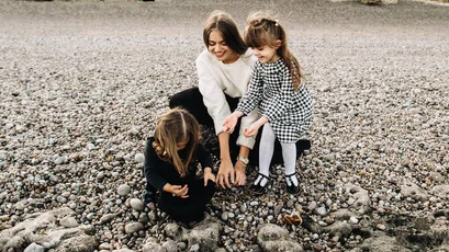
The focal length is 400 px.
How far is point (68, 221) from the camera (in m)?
3.121
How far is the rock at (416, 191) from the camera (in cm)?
363.3
